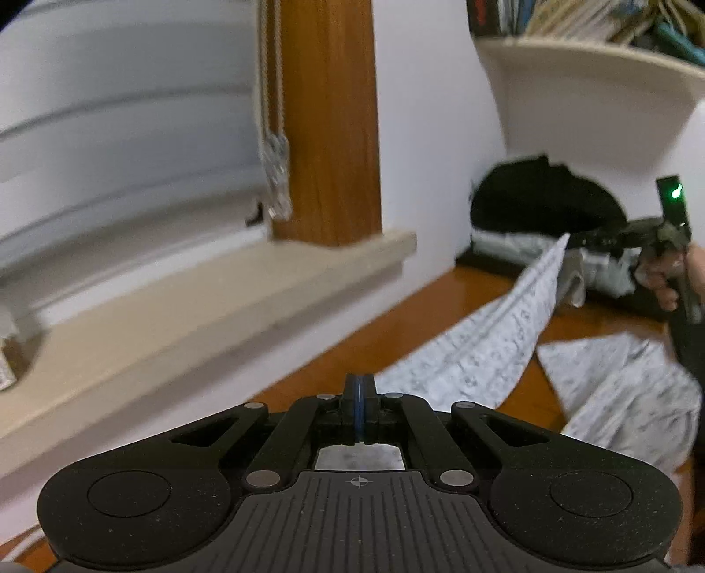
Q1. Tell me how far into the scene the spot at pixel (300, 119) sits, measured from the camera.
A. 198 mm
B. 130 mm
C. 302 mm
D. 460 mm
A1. C

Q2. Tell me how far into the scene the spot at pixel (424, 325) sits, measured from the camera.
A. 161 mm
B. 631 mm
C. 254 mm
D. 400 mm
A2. D

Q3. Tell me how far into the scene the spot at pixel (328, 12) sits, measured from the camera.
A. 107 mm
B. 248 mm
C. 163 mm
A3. B

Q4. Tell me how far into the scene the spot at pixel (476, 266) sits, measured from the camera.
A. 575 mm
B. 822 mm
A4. A

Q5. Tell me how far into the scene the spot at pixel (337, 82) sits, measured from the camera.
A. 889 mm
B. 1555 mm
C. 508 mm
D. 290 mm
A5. D

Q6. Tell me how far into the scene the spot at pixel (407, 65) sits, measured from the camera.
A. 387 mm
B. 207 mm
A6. A

